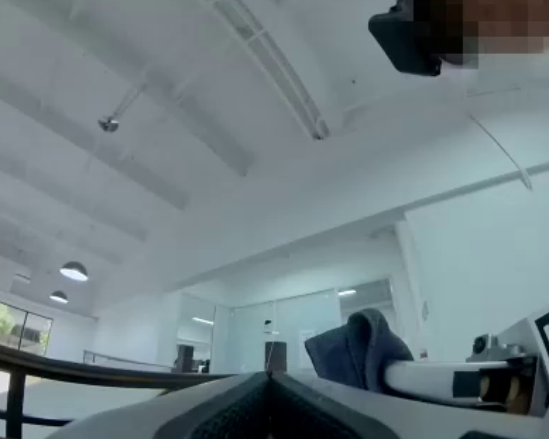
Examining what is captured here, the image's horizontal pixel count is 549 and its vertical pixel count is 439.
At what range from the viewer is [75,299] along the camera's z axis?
4.513m

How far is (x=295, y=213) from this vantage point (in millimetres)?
2511

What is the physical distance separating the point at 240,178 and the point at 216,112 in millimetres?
1103

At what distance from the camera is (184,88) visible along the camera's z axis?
2563mm

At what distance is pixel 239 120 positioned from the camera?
9.907ft

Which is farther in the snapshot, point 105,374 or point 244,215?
point 244,215

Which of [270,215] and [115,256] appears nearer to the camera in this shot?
[270,215]

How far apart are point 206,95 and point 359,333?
10.588 feet

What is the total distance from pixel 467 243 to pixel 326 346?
6.610 feet

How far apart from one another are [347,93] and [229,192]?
7.394 feet

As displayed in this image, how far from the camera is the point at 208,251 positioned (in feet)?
10.067

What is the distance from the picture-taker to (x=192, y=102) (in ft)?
9.022

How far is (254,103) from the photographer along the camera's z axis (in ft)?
9.274

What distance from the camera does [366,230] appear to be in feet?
7.032

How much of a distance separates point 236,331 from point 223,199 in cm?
319.5

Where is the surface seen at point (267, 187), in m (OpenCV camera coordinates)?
(-0.098, -0.463, 3.081)

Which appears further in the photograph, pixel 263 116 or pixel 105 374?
pixel 263 116

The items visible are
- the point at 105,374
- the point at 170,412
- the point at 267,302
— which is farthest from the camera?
the point at 267,302

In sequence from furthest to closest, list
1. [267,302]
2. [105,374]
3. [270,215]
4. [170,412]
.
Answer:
[267,302] → [270,215] → [105,374] → [170,412]

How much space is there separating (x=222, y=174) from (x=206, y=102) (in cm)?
124.3

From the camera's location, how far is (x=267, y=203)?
9.458 feet

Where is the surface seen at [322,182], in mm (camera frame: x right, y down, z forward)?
(563, -443, 2555)

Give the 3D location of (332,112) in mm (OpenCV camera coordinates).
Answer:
(729, -1399, 2694)
